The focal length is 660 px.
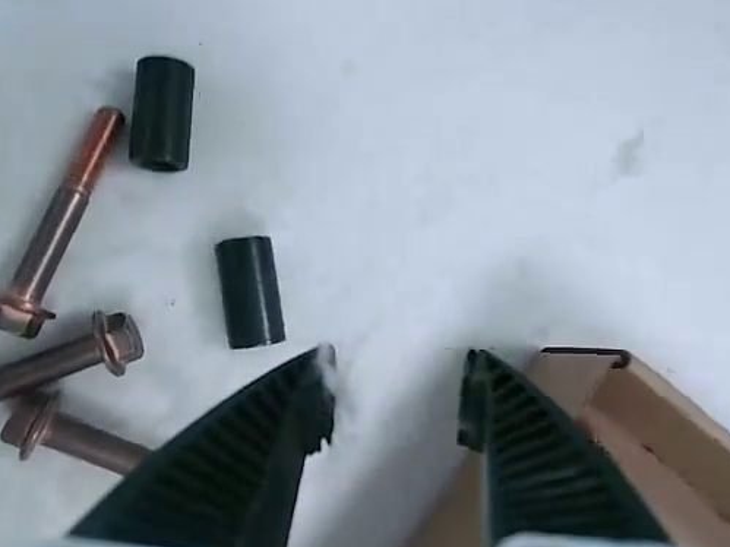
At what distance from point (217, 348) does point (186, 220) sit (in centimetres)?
4.3

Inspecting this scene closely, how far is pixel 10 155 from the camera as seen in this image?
205 millimetres

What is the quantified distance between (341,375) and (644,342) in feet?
0.386

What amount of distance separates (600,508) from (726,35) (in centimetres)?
26.0

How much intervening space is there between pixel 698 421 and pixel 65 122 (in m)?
0.211

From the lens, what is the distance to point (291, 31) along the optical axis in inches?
9.07

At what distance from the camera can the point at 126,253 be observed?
0.691ft

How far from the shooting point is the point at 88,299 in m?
0.207

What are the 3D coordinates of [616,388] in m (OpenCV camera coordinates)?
(0.078, 0.036, 0.205)

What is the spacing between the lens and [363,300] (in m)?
0.227

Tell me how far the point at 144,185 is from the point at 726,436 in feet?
0.632

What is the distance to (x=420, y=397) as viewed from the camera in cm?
22.9

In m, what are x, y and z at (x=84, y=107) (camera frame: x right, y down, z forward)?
(-0.089, -0.053, 0.211)

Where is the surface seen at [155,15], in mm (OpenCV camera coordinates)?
(-69, -86, 219)

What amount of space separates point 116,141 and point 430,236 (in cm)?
11.0

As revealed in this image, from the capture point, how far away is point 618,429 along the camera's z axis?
0.237 meters

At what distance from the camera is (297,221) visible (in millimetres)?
224

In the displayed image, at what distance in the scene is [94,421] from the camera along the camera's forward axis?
0.204 m
